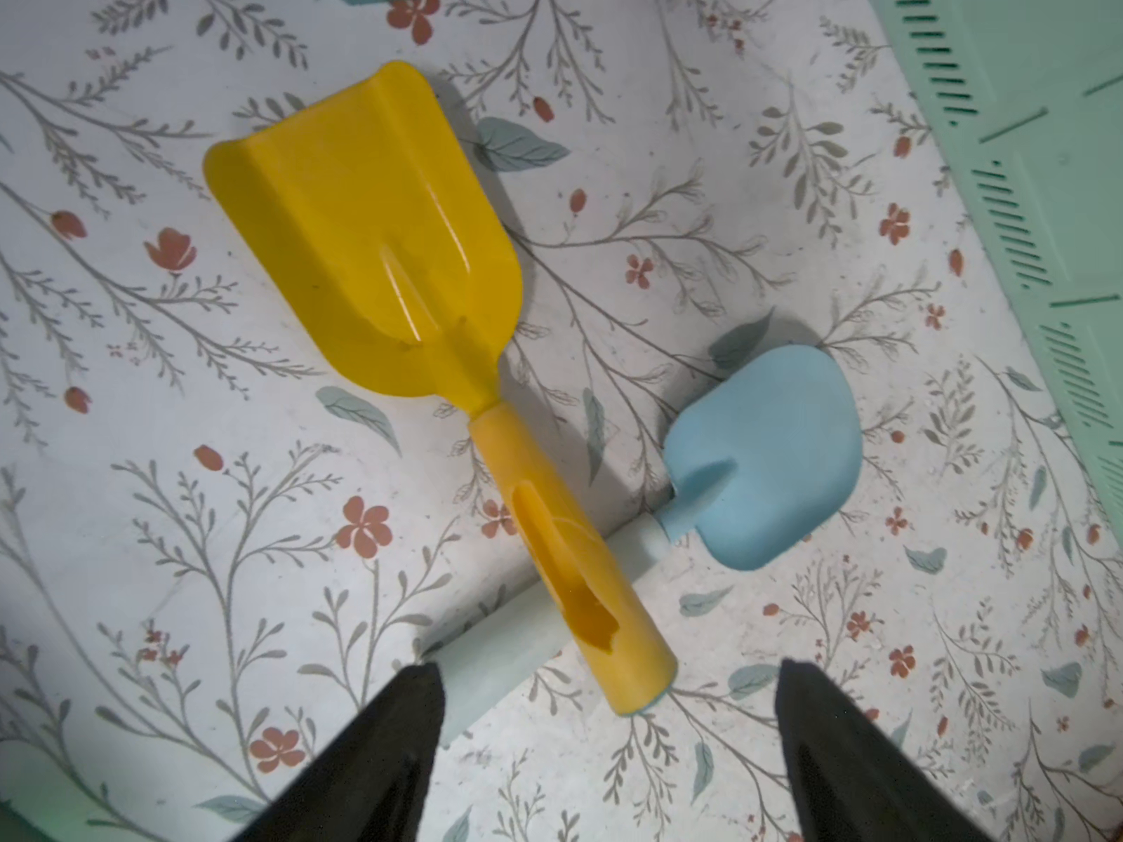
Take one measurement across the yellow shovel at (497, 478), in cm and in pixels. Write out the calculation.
Actual size ≈ 19.4 cm
Edge pixels: (305, 109), (619, 713)
Size in pixels = √((619 − 305)² + (713 − 109)²) = 681 px
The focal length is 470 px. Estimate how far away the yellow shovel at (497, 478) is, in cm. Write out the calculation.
Depth = focal length × actual size ÷ size in pixels = 470 × 19.4 ÷ 681 = 13.4 cm
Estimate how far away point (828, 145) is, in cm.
19.7
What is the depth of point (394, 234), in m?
0.152
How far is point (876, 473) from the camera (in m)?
0.218
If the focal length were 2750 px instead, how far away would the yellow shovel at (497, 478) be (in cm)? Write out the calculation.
Depth = focal length × actual size ÷ size in pixels = 2750 × 19.4 ÷ 681 = 78.3 cm
